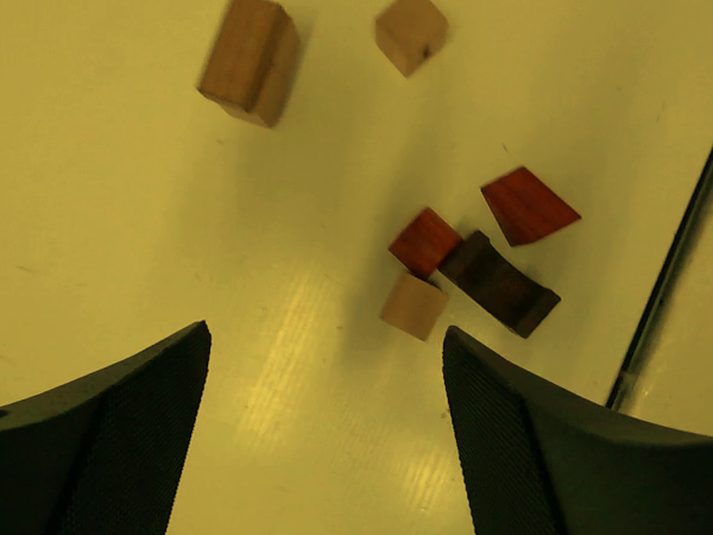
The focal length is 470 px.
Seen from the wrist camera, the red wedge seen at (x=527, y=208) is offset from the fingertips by eleven centimetres to the right.
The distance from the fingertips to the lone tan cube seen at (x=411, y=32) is nineteen centimetres.
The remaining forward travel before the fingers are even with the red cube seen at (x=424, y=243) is eleven centimetres.
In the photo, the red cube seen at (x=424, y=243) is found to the right of the gripper.
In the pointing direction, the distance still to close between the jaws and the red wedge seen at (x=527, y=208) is eleven centimetres.
